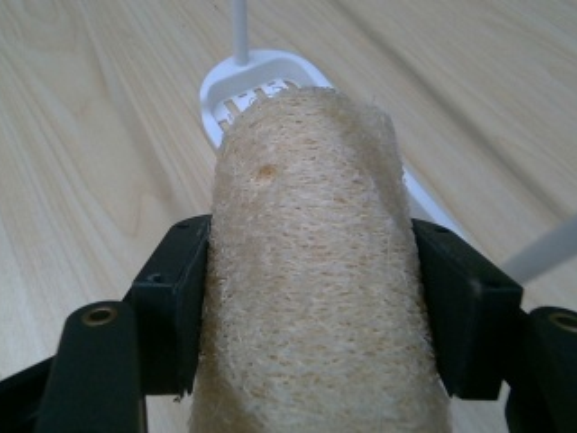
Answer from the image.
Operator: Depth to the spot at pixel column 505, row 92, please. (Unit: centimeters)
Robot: The spot at pixel column 505, row 92 sits 23.2 cm from the camera.
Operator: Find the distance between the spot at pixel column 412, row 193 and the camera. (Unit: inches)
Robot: The spot at pixel column 412, row 193 has a depth from the camera of 7.2 in.
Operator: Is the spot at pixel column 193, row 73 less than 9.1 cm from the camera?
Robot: nope
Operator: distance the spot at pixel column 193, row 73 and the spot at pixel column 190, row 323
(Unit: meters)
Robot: Measured point to point, the spot at pixel column 193, row 73 and the spot at pixel column 190, row 323 are 0.186 m apart.
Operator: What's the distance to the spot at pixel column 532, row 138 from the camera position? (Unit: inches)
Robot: From the viewpoint of this photo, the spot at pixel column 532, row 138 is 8.6 in away.
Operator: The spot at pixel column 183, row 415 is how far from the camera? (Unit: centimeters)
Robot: The distance from the camera to the spot at pixel column 183, row 415 is 13.5 cm.
